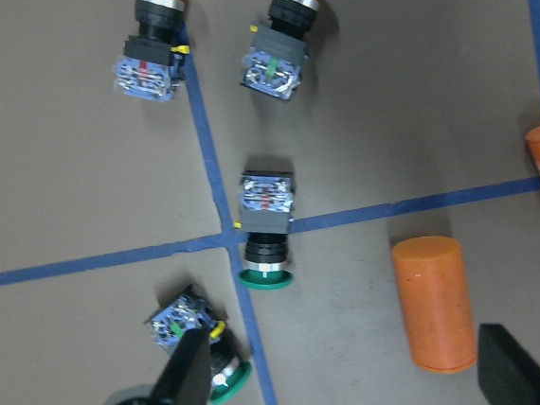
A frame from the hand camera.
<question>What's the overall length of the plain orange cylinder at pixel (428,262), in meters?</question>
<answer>around 0.091 meters</answer>
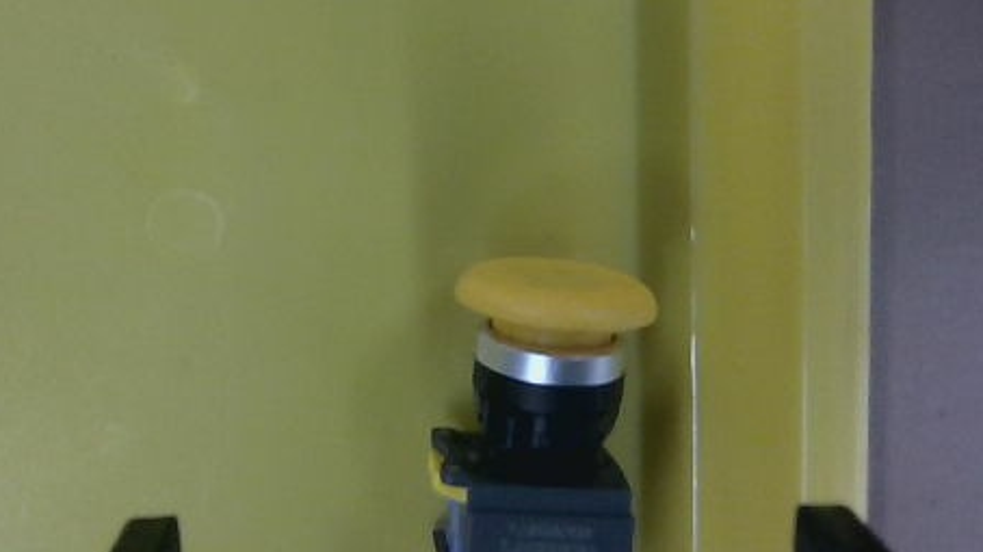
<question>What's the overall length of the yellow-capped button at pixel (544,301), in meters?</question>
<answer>around 0.038 meters</answer>
